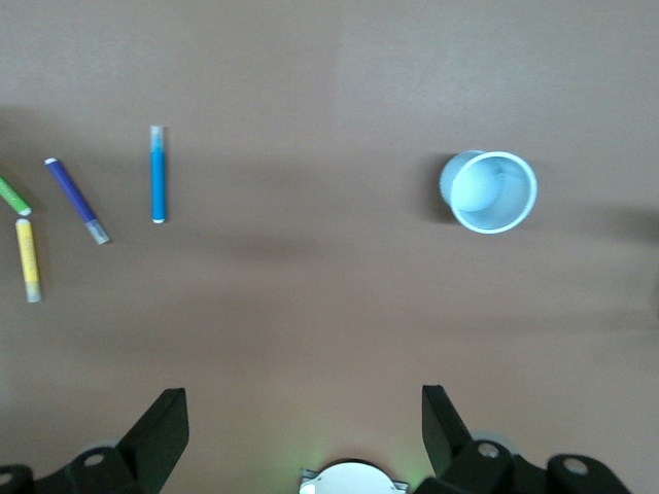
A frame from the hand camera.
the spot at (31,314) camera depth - 63 centimetres
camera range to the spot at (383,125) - 50 centimetres
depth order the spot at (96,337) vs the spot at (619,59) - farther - the spot at (96,337)
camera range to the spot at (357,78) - 49 centimetres
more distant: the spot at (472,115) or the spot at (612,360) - the spot at (612,360)
